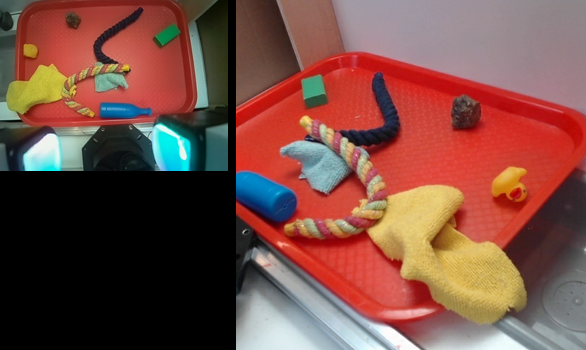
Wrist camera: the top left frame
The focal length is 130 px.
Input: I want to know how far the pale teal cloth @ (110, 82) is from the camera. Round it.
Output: approx. 12 inches
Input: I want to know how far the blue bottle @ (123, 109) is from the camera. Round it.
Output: approx. 11 inches
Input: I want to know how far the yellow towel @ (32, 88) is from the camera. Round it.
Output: approx. 11 inches
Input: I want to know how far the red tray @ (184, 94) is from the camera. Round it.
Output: approx. 12 inches
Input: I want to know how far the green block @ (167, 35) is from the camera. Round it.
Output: approx. 12 inches
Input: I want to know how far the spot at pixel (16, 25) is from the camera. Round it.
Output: approx. 12 inches
